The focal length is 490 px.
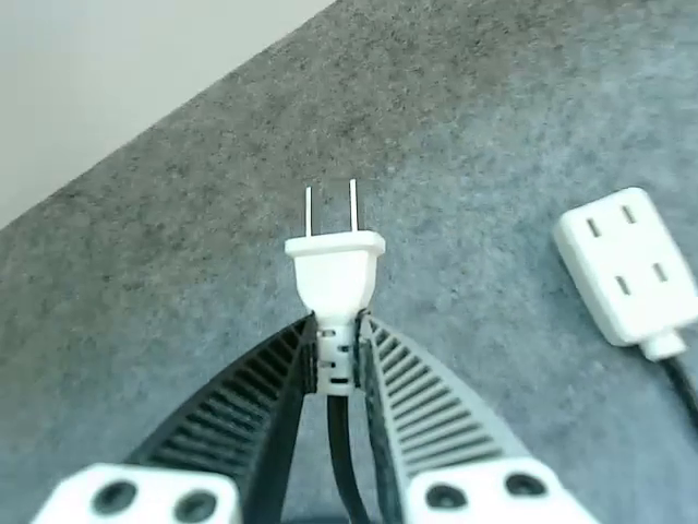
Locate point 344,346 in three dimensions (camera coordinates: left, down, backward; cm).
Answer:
(0.1, 2.3, -13.6)

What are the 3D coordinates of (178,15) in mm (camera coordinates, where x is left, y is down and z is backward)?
(75, -109, -219)

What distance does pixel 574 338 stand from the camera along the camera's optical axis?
0.178m

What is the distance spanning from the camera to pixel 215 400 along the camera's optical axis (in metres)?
0.097

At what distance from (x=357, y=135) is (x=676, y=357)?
0.150 metres

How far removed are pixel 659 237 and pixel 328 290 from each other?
112mm

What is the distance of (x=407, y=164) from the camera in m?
0.212

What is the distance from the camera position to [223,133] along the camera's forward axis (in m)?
0.244

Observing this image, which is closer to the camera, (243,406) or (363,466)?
(243,406)

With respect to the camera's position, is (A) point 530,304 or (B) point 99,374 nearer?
(A) point 530,304

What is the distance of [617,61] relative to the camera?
198 mm

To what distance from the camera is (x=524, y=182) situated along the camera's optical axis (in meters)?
0.196

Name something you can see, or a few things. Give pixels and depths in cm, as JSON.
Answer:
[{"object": "white two-prong plug", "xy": [336, 268], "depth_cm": 13.6}]

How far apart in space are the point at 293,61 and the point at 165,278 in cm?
12.2

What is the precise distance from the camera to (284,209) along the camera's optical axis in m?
0.224

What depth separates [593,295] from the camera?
0.167 m

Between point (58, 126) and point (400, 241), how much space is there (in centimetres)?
17.2
